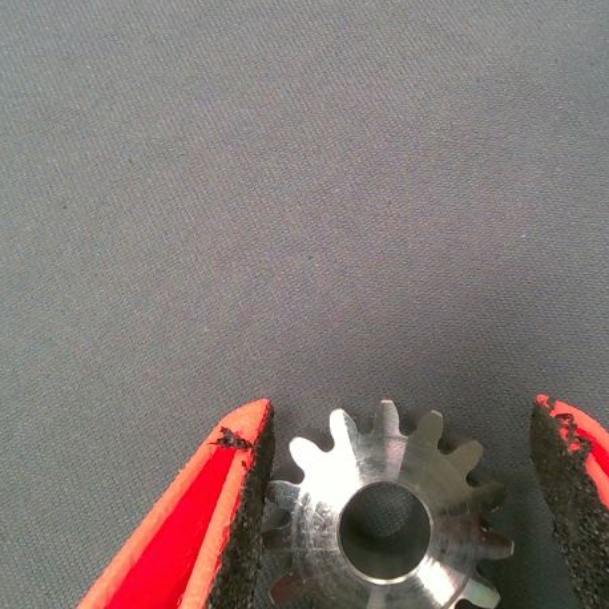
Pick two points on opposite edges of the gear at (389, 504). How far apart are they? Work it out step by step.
Physical span: about 3.9 cm
Edge pixels: (274, 504), (497, 504)
Span in pixels = 497 - 274 = 223 px
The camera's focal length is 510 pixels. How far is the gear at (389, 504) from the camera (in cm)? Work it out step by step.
Distance = focal length * physical span / span in pixels = 510 * 3.9 / 223 = 8.9 cm
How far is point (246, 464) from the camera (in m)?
0.075
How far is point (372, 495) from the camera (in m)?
0.090
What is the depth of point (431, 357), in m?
0.117
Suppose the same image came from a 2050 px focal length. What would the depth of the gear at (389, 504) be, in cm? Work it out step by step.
Distance = focal length * physical span / span in pixels = 2050 * 3.9 / 223 = 35.9 cm
